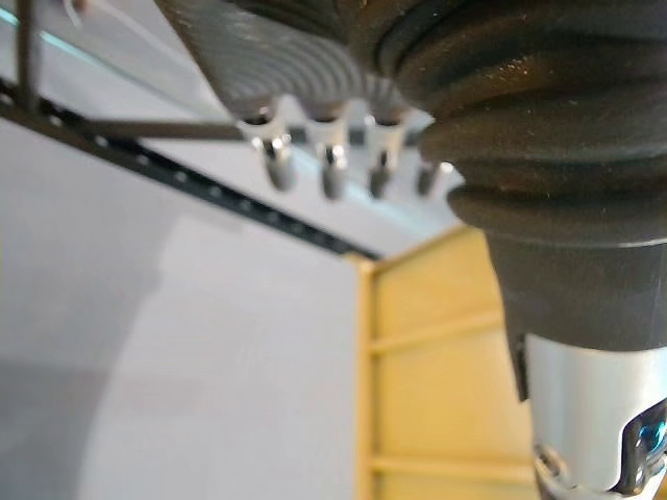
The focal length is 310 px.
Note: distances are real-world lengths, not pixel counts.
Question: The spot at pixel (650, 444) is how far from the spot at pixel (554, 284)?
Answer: ~65 mm.

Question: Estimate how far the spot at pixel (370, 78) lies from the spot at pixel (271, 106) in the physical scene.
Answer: ~42 mm.

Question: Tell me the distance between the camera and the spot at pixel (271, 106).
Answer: ~118 mm.

